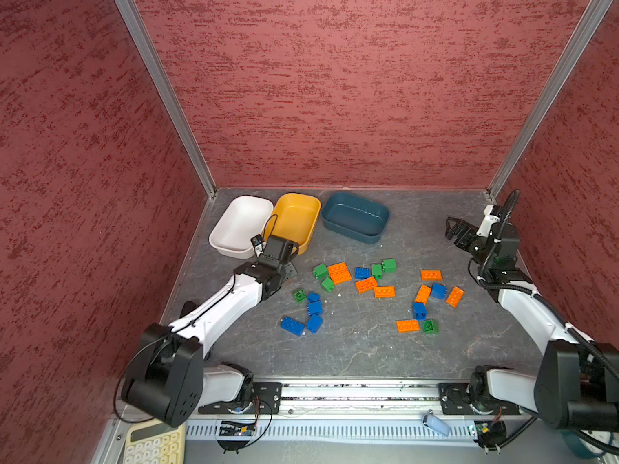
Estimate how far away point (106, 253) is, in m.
0.712
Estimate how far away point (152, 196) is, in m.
0.888
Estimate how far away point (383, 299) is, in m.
0.938
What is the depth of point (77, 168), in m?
0.633
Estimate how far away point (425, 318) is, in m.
0.892
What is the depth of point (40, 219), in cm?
55.9
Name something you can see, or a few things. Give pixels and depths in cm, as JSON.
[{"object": "blue long lego brick", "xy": [289, 324], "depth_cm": 86.6}, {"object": "small blue cylinder", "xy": [434, 423], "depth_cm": 69.7}]
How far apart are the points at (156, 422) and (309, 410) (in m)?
0.366
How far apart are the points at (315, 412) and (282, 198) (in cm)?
69.6
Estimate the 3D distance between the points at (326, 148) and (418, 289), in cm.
59.8
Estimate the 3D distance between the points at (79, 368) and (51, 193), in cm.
38.5
